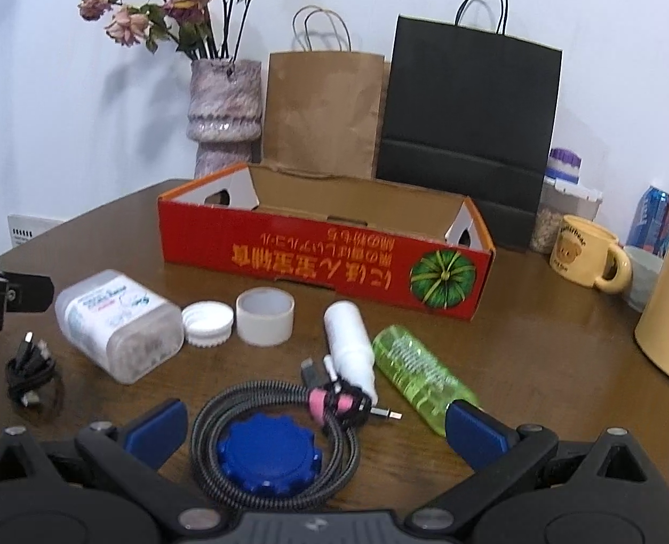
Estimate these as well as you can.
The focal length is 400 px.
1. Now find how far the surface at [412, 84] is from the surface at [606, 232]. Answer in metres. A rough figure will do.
0.37
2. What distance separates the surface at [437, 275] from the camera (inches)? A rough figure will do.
14
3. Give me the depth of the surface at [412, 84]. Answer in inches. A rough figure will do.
21
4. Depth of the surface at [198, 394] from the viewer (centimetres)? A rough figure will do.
23
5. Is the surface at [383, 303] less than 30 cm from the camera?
No
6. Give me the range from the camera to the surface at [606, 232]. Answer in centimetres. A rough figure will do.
51
